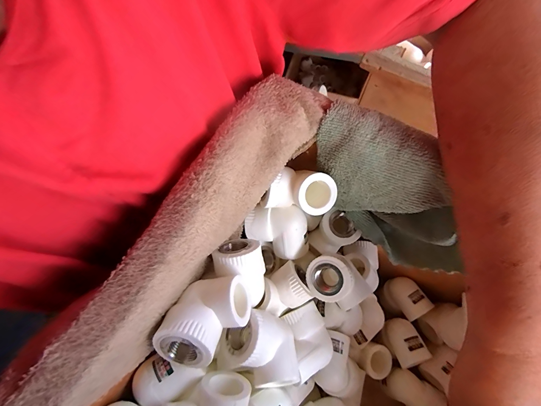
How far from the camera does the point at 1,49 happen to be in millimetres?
122

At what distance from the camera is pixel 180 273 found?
0.176 m

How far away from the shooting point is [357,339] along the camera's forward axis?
32.5 centimetres

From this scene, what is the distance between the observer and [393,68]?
0.362m

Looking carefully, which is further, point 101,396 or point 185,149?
point 185,149

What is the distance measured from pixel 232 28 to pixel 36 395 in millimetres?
234

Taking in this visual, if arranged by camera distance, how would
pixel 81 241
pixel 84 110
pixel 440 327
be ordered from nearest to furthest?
1. pixel 84 110
2. pixel 81 241
3. pixel 440 327

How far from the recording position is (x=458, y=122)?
176 mm

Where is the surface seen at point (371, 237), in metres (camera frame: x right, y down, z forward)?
(0.096, 0.033, 0.279)

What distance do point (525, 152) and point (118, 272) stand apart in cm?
23.1

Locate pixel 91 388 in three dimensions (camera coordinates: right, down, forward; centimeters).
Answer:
(-9.1, 9.4, 14.7)

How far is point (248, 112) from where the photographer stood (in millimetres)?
211

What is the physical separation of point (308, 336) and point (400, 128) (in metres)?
0.191

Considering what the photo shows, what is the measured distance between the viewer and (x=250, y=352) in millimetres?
206

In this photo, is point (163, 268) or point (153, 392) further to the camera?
point (153, 392)

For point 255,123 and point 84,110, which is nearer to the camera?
point 84,110

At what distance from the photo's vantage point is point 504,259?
162mm

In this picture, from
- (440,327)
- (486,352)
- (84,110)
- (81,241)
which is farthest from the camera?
(440,327)

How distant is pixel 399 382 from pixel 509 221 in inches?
10.32

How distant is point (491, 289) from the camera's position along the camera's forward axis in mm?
168

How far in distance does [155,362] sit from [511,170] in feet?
0.837

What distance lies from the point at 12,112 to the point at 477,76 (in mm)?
239

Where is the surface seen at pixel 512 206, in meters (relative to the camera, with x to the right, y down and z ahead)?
(0.132, 0.002, 0.159)
